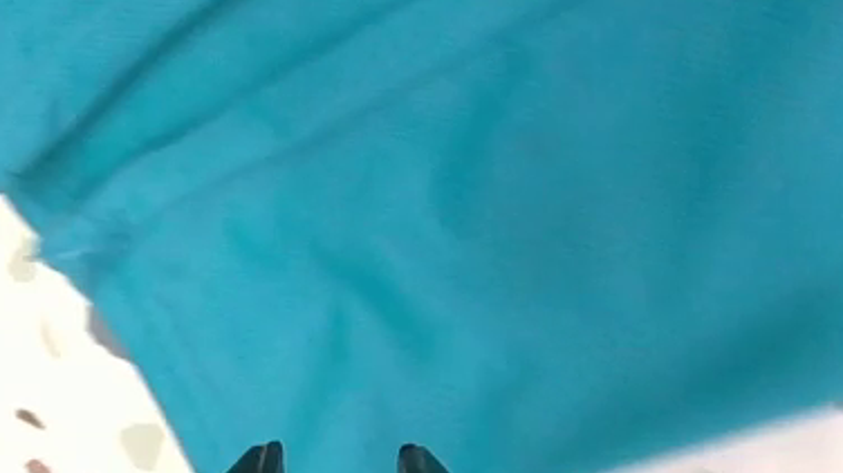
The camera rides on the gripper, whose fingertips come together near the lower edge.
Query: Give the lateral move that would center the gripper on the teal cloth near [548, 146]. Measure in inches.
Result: right: 1.7
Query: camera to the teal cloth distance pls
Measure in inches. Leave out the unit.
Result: 7.1
